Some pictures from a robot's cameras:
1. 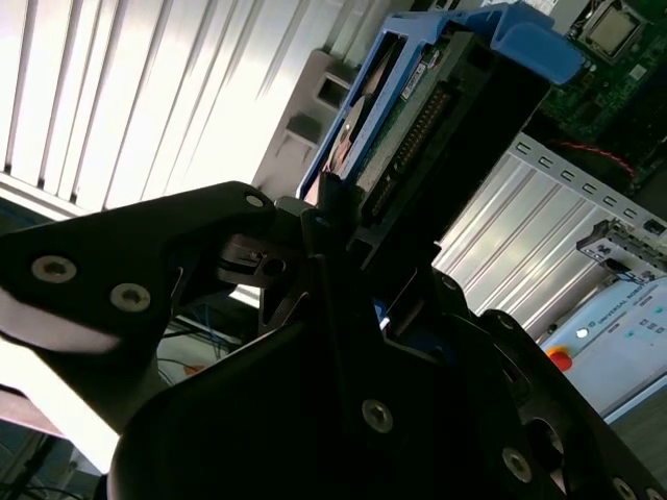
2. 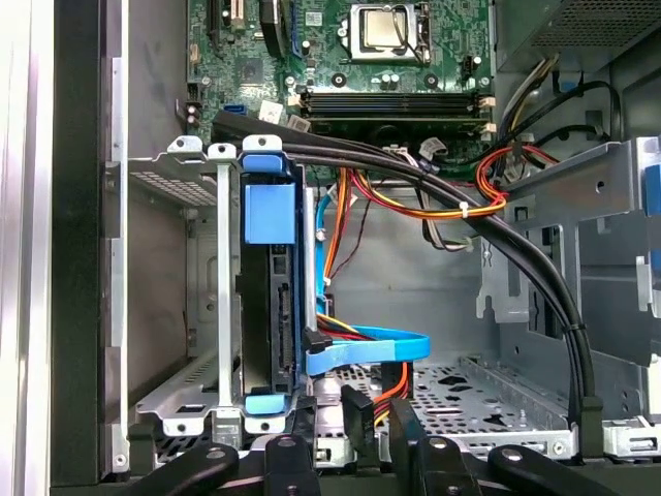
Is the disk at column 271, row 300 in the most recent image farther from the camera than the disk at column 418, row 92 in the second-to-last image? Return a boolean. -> true
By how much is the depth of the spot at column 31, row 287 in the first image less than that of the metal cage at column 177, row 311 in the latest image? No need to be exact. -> 0.23 m
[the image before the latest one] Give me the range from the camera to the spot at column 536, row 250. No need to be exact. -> 0.54 m
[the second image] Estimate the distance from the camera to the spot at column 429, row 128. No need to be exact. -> 0.30 m
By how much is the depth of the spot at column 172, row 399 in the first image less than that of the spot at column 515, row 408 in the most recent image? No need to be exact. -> 0.16 m
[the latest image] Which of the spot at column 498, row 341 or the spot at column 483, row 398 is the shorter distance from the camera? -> the spot at column 483, row 398
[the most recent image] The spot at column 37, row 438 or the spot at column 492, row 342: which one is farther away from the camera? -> the spot at column 492, row 342
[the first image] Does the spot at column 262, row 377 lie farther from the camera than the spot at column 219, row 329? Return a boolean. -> false
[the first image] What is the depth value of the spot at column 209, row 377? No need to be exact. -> 0.07 m
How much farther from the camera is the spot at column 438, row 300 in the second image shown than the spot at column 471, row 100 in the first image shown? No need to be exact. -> 0.23 m
